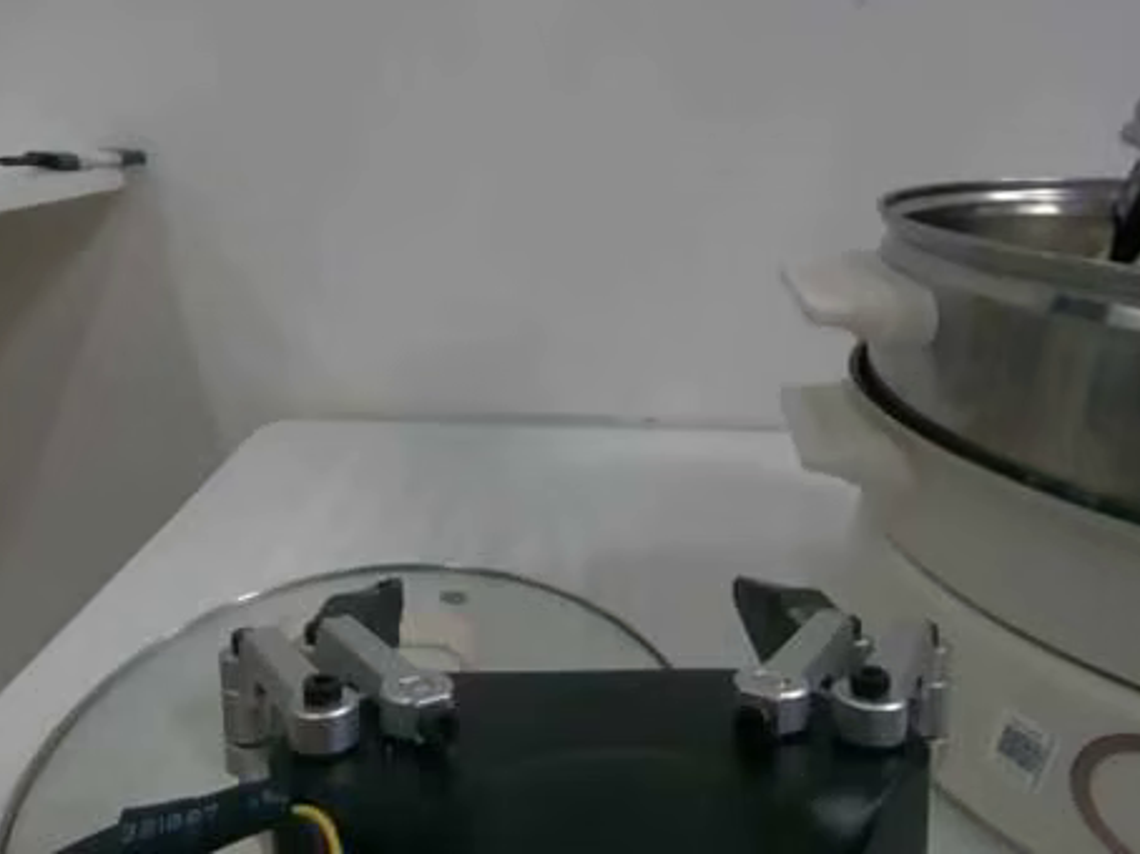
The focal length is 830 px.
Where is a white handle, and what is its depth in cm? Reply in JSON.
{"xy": [857, 297], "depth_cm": 30.3}
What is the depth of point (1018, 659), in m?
0.283
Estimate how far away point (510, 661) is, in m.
0.411
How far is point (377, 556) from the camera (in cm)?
50.9
